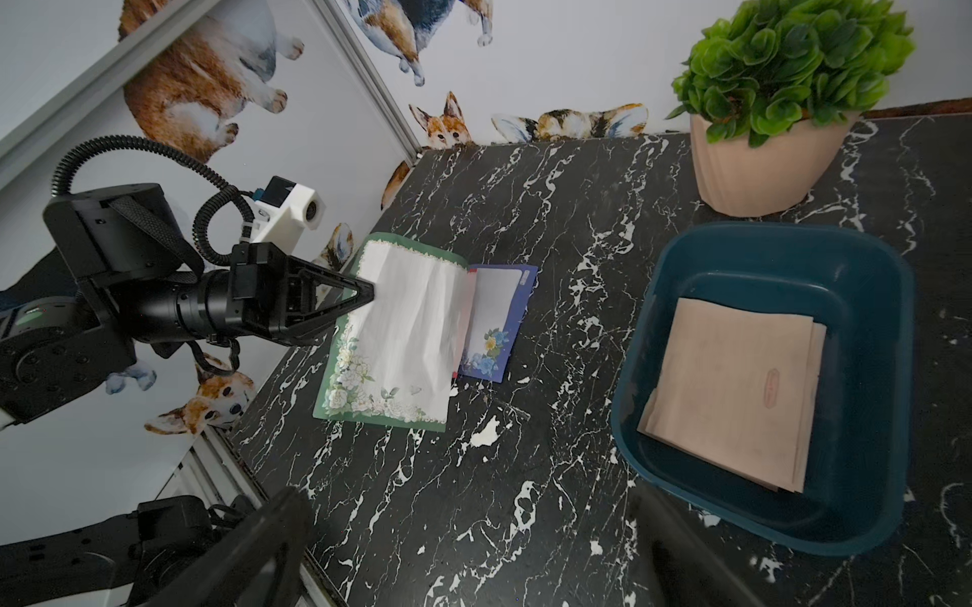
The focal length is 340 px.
Forward distance along the approach axis, fingertips to the storage box at (867, 273)?
1: 8 inches 2: 14 inches
Answer: 1
Forward distance along the approach axis, fingertips to the green-bordered sheet at (405, 325)?
1: 9 inches 2: 4 inches 3: 18 inches 4: 38 inches
Answer: 1
Q: lateral offset of the storage box at (867, 273) from the end effector's fingertips.
1: right 13 inches 2: left 13 inches
Answer: 1
How far do the fingertips need to slide left or right to match up with the green-bordered sheet at (405, 325)?
1: right 3 inches 2: left 3 inches
Answer: 2
